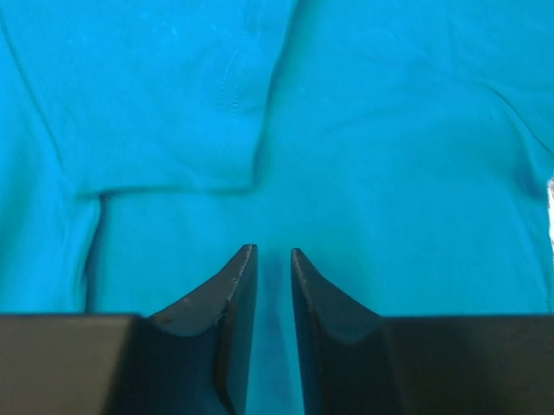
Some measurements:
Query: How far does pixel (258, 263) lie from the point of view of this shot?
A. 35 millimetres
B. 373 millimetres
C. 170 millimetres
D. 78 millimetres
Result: C
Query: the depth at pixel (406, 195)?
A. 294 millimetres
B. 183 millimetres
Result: B
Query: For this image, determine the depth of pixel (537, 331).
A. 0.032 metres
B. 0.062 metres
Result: A
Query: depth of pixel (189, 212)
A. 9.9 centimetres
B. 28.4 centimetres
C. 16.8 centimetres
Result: C
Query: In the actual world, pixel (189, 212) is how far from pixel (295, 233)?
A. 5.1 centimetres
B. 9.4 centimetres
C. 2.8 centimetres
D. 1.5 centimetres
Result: A
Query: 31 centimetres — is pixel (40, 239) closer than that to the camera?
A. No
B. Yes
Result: B
